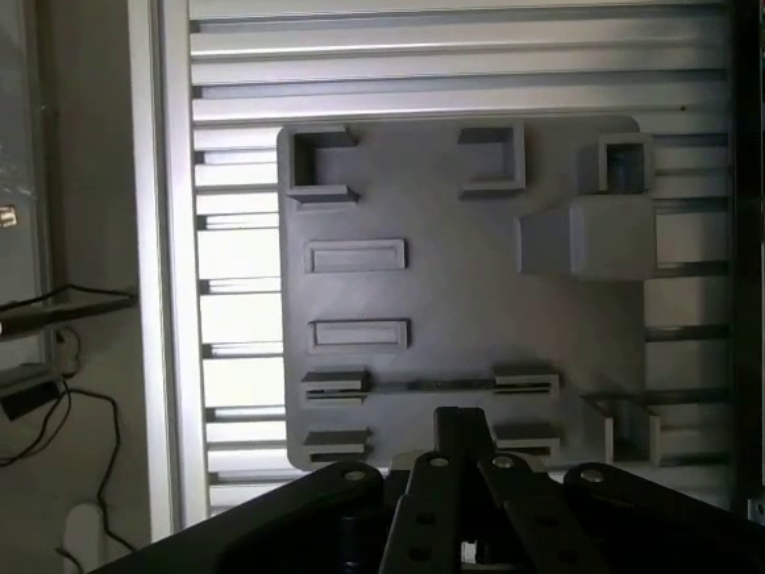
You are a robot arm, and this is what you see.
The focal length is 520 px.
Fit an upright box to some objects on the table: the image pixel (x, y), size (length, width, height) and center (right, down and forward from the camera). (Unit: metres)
gray plastic fixture board: [499, 266], [0.214, 0.201, 0.148], [0.043, 0.006, 0.242] m

